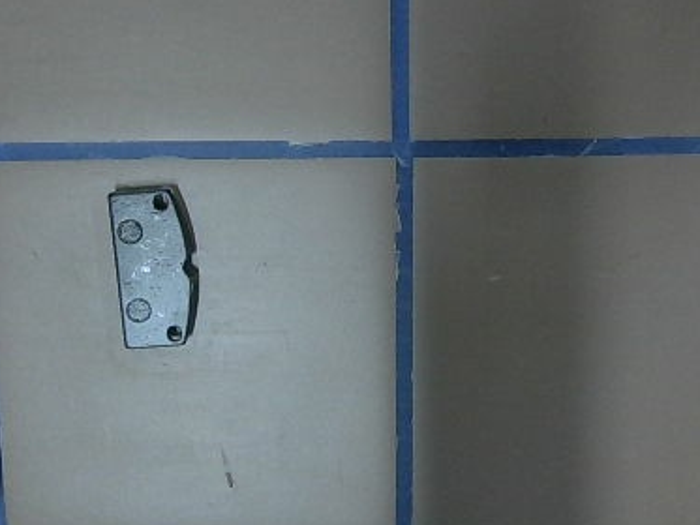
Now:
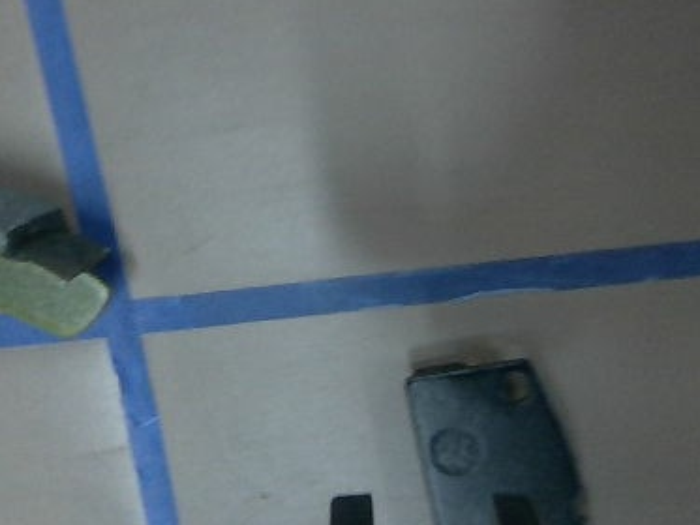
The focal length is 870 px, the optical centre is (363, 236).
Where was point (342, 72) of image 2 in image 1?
[94, 42]
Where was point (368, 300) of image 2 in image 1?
[98, 155]
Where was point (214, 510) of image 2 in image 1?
[9, 260]
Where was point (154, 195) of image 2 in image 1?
out of view
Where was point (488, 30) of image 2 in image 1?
[164, 31]
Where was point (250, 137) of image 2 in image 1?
[47, 68]
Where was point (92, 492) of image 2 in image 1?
out of view
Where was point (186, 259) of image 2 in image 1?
[9, 125]
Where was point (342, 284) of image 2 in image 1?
[86, 145]
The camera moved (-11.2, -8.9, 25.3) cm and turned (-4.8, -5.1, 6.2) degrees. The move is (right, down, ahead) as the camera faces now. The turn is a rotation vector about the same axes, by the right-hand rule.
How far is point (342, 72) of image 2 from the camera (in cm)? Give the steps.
In image 1: (94, 42)
Lens distortion: small
With the camera's turn undone = (94, 42) rotated by (4.8, 5.1, -6.2) degrees = (149, -4)
Disparity in x = 149 - 342 = -193 px
Pixels from centre = 149 - 363 = -214 px
Depth = (focal length * move right - pixels from centre * move ahead) / disparity = (870 * (-11.2) - (-214) * 25.3) / (-193) = (-9744 - (-5414.2)) / (-193) = -4329.8 / (-193) = 22.4 cm
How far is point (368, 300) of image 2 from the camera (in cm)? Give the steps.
In image 1: (98, 155)
Lens distortion: small
With the camera's turn undone = (98, 155) rotated by (4.8, 5.1, -6.2) degrees = (167, 108)
Disparity in x = 167 - 368 = -201 px
Pixels from centre = 167 - 363 = -196 px
Depth = (focal length * move right - pixels from centre * move ahead) / disparity = (870 * (-11.2) - (-196) * 25.3) / (-201) = (-9744 - (-4958.8)) / (-201) = -4785.2 / (-201) = 23.8 cm
